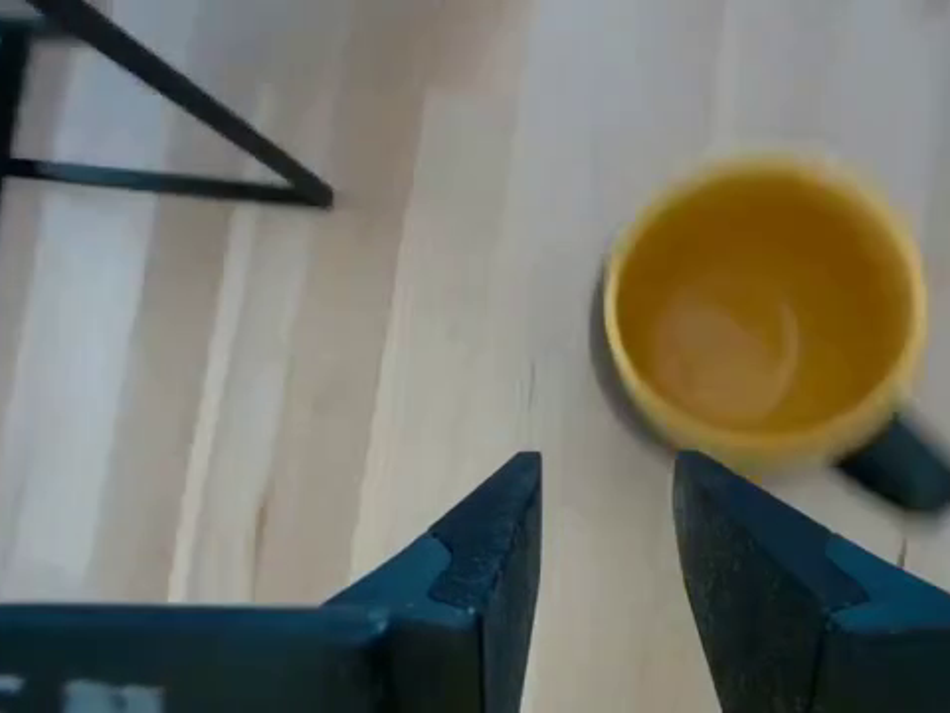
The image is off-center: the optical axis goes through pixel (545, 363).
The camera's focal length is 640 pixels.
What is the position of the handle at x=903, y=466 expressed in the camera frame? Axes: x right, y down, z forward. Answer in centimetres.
(14.5, 4.2, 25.9)
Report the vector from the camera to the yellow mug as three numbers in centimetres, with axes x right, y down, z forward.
(9.2, -2.8, 26.7)
